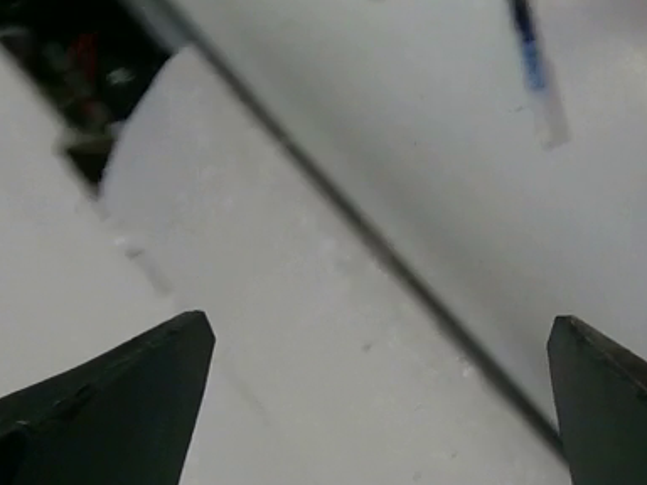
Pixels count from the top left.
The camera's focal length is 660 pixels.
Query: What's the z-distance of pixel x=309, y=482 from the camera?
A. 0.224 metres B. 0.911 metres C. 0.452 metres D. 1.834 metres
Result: C.
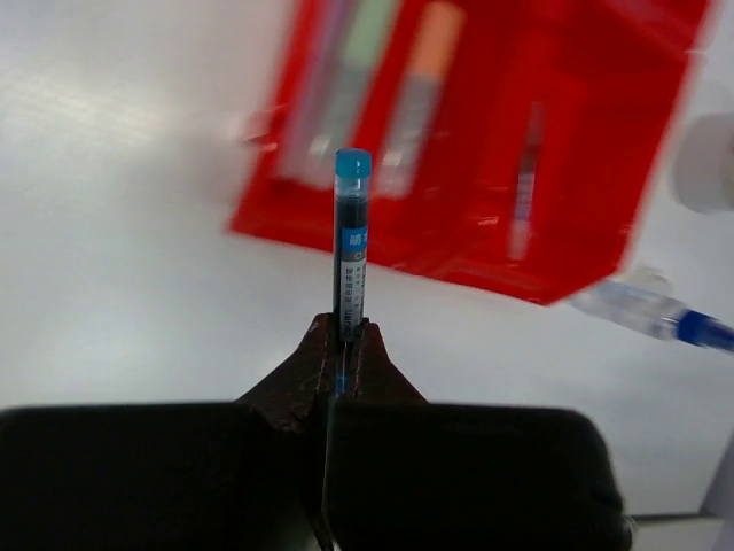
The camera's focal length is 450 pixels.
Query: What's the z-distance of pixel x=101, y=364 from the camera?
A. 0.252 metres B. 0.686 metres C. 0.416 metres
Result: A.
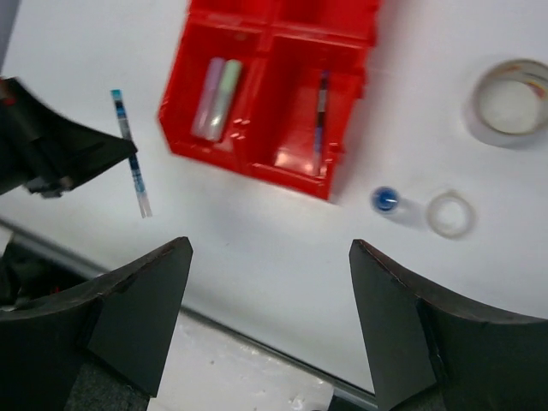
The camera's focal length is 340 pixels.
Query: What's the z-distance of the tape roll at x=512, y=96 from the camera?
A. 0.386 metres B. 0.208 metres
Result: A.
